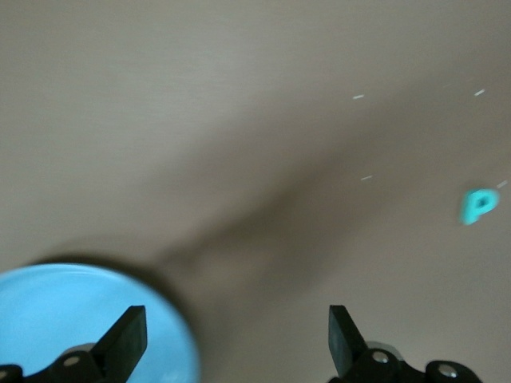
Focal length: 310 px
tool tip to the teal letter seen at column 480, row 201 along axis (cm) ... 12.4
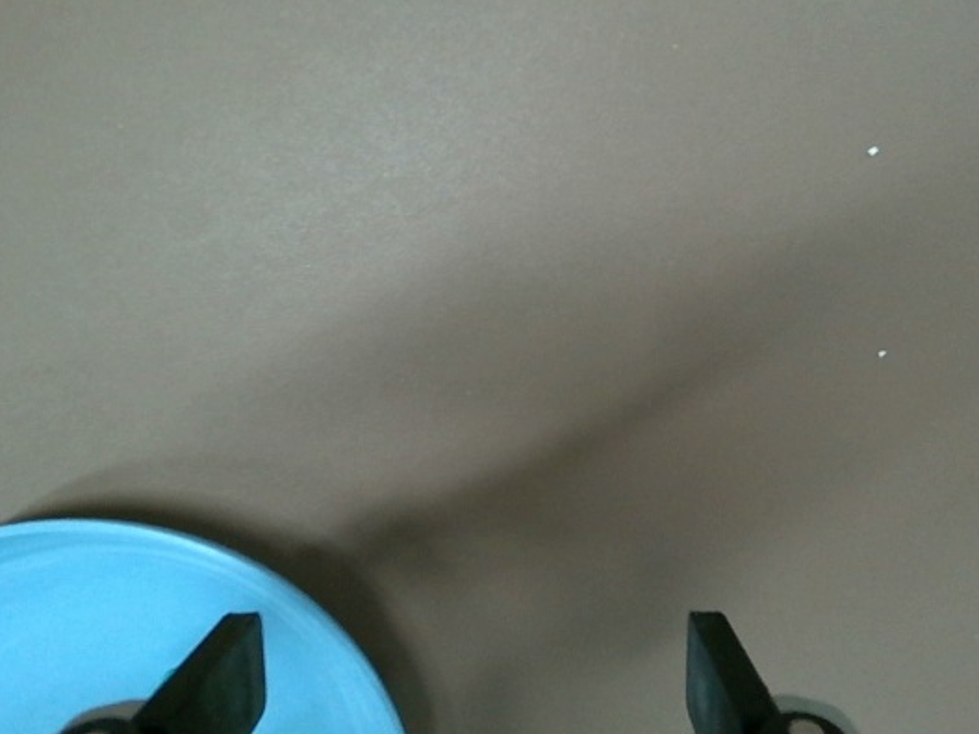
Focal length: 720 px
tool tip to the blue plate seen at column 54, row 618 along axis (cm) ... 5.9
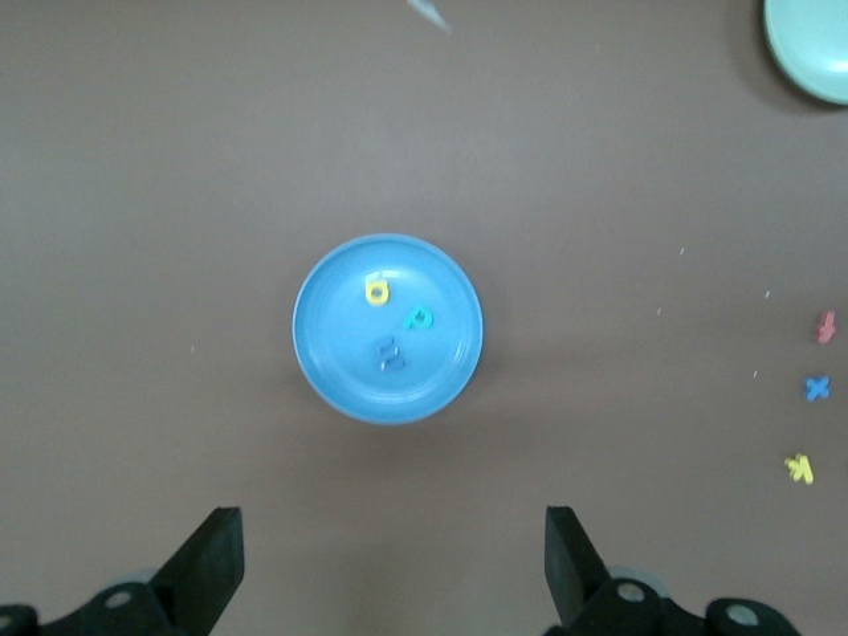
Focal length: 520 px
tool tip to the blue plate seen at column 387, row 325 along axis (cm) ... 38.5
